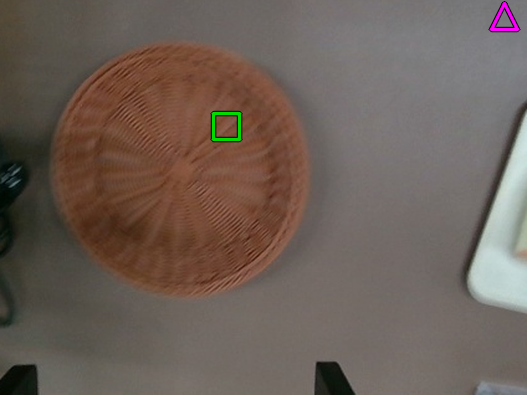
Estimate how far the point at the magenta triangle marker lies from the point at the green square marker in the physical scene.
About 34.3 cm apart.
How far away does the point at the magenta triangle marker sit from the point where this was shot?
Estimated at 55.1 cm.
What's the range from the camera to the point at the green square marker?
It's 56.3 cm away.
